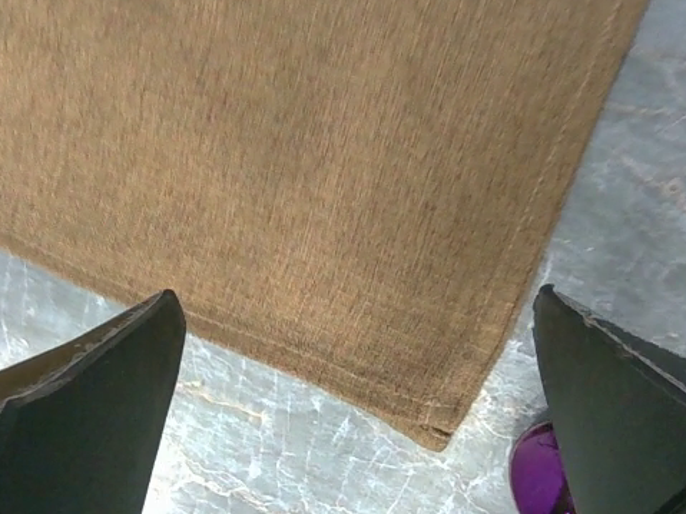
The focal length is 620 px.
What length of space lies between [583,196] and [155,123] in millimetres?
150

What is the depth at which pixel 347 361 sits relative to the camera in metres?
0.226

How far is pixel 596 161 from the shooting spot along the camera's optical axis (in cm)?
18.7

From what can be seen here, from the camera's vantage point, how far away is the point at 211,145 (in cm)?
22.1

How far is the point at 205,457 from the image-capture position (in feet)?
0.836

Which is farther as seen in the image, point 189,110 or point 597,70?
point 189,110

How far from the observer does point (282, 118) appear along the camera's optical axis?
212 mm

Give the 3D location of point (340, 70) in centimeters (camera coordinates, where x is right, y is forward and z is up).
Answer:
(-0.1, 20.2, 6.1)

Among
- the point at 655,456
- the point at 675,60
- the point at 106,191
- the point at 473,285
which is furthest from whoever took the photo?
the point at 106,191

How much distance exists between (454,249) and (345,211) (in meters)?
0.039

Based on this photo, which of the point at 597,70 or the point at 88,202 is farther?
the point at 88,202

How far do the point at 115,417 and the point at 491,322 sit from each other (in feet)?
0.432

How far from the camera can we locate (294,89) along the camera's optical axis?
0.208m

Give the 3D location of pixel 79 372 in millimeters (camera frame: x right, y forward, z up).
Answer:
(-41, 98, -18)

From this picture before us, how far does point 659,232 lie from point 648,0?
6.9cm

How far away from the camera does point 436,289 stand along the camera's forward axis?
0.692ft

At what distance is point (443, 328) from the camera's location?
213 millimetres

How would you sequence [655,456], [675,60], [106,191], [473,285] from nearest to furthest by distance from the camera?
[655,456] → [675,60] → [473,285] → [106,191]

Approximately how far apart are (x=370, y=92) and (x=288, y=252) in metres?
0.063

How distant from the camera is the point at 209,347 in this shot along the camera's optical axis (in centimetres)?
24.2

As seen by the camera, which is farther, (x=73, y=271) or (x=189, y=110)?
(x=73, y=271)

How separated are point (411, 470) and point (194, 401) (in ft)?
0.293

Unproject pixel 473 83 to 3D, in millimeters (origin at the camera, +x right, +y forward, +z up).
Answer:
(41, 192, 55)
